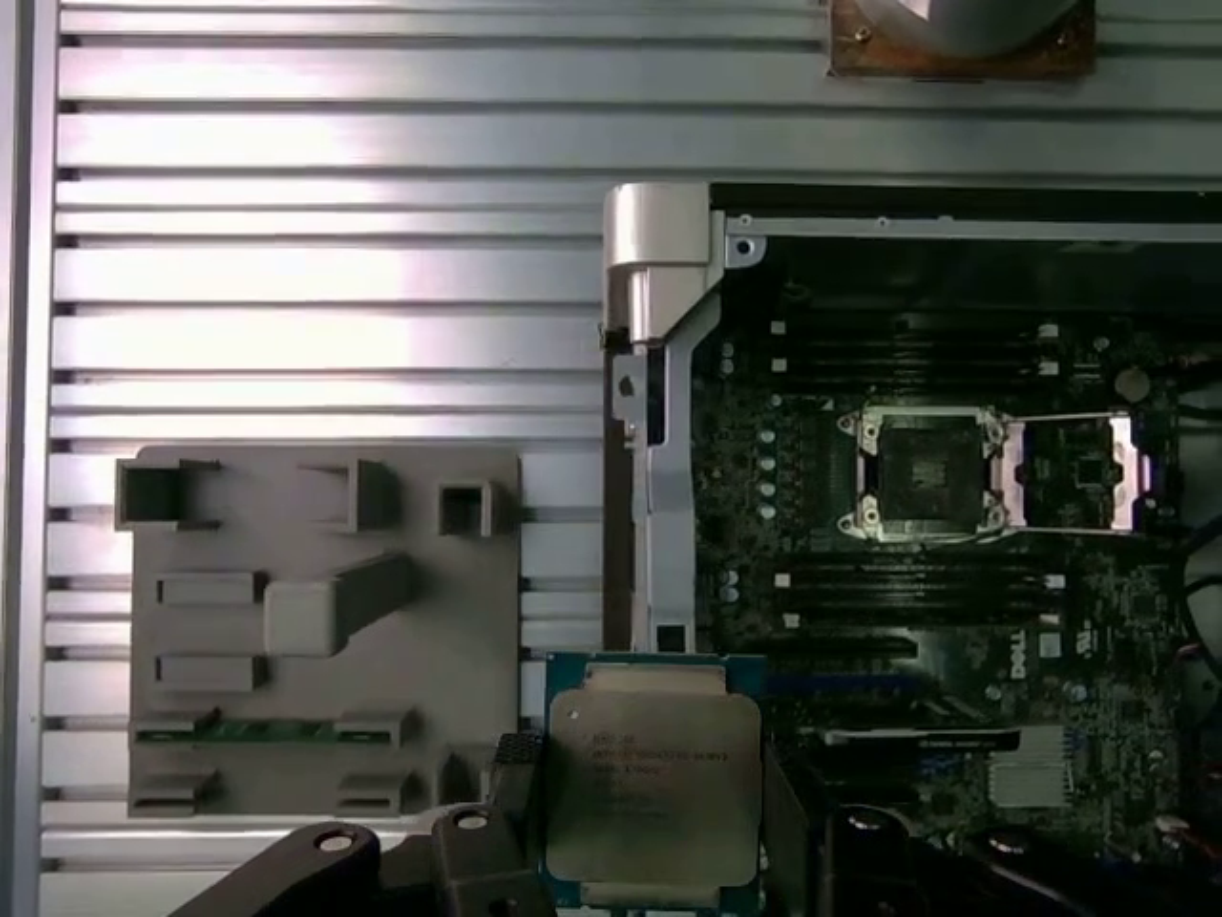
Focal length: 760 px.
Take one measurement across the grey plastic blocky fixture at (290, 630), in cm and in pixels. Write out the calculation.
Actual span ≈ 21.8 cm
Endpoints: (132, 630), (518, 630)
Span in the image = 518 - 132 = 386 px
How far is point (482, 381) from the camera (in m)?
0.441
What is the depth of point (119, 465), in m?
0.390
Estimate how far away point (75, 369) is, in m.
0.438
